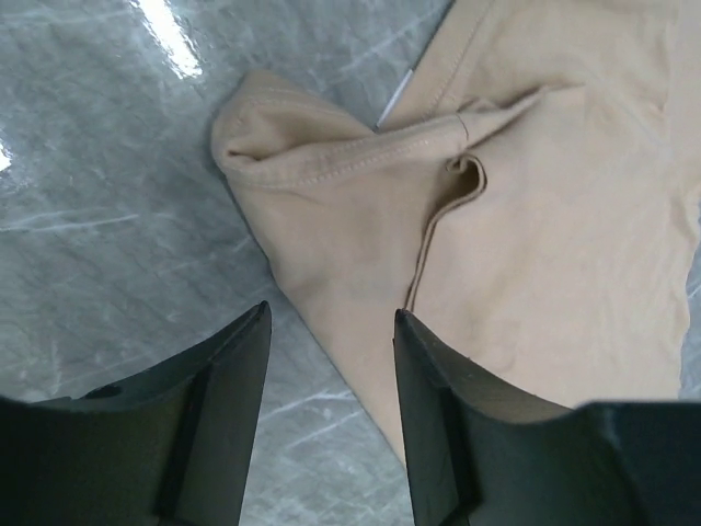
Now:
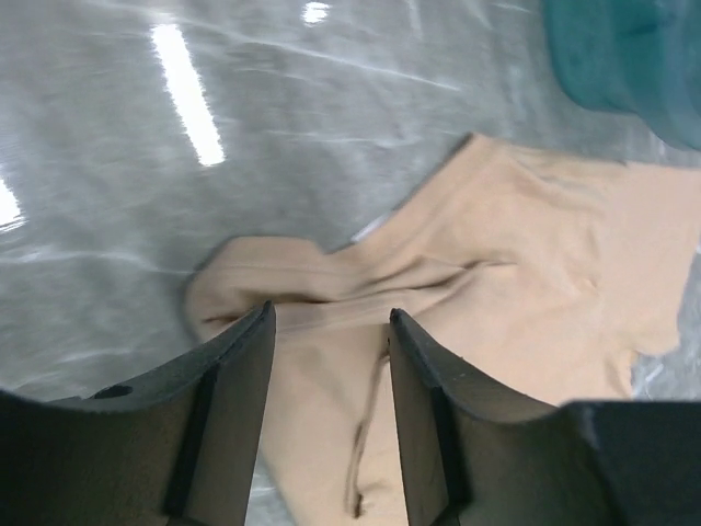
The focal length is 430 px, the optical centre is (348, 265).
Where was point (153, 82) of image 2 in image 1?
out of view
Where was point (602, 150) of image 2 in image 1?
out of view
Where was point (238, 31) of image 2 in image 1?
out of view
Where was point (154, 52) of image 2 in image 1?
out of view
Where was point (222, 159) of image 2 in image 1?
out of view
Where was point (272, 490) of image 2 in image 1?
hidden
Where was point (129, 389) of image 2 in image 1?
on the gripper
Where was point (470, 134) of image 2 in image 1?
out of view
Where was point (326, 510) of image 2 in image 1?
hidden
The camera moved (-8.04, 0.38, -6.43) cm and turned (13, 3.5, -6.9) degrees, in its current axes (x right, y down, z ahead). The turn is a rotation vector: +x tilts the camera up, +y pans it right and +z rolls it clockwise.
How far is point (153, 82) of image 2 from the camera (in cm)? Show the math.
In image 1: out of view, so can't triangulate
Estimated depth ≈ 17.2 cm
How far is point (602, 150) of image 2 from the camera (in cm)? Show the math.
In image 1: out of view, so can't triangulate
Estimated depth ≈ 31.5 cm
